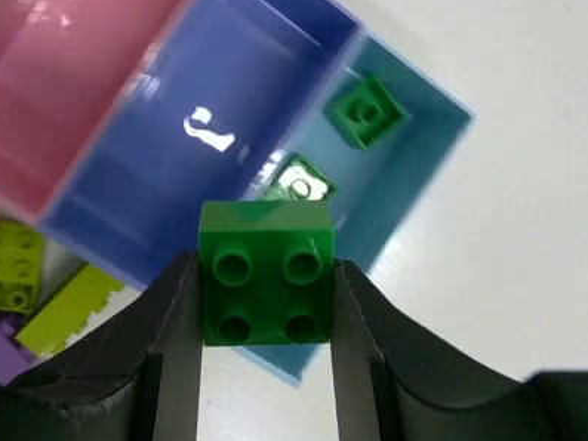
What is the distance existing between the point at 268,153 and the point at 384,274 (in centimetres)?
12.5

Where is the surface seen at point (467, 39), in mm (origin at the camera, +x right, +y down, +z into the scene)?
(111, -116, 368)

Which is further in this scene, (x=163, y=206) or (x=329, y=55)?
(x=163, y=206)

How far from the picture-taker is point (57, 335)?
0.31 metres

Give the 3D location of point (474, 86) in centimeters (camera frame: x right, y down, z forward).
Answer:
(11.7, -8.7, 37.4)

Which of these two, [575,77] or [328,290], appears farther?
[575,77]

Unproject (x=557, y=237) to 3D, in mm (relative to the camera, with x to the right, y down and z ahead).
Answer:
(181, 11, 406)

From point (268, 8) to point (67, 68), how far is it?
0.394 ft

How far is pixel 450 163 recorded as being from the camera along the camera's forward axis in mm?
379

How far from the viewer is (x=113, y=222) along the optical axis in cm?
33.6

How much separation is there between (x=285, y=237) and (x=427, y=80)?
18.7 centimetres

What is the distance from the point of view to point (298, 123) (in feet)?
0.95

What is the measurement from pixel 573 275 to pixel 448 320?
9.8 cm

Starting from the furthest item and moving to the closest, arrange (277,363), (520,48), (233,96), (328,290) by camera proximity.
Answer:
(520,48)
(233,96)
(277,363)
(328,290)

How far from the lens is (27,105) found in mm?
315

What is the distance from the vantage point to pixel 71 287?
30.9 centimetres

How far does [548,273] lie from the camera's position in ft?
1.34

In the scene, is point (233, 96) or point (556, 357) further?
point (556, 357)

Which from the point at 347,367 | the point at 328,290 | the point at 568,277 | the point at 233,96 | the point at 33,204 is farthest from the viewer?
the point at 568,277

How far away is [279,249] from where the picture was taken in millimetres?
135

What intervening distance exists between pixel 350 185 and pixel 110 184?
0.471 ft

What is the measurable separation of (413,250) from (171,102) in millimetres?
180

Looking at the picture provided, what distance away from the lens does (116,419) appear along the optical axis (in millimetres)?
62
